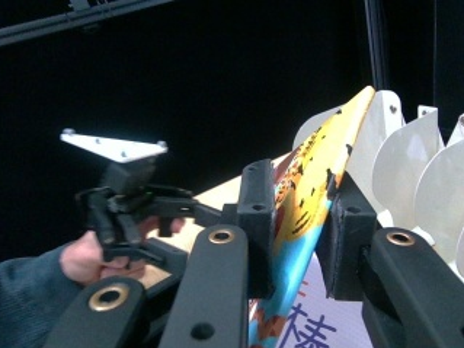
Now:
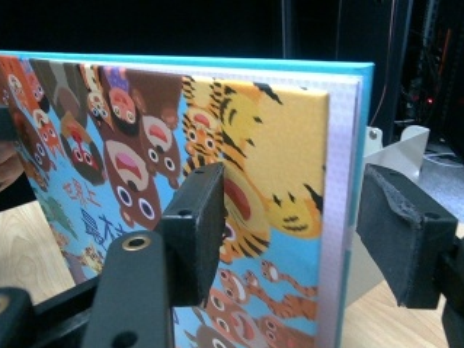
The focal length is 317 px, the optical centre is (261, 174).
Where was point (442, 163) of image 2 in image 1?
out of view
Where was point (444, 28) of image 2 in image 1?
out of view
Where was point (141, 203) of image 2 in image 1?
hidden
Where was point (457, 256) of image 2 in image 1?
on the gripper
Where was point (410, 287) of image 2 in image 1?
on the gripper
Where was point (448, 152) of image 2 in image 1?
out of view
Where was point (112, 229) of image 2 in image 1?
hidden
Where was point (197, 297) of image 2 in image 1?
on the gripper
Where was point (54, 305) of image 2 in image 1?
on the gripper
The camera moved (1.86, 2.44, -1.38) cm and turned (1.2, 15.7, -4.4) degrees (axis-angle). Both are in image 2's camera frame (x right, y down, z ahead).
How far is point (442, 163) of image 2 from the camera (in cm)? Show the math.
In image 1: out of view, so can't triangulate
Depth by eye ≈ 178.7 cm
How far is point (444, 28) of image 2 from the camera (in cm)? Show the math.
In image 1: out of view, so can't triangulate
Depth by eye ≈ 173.9 cm
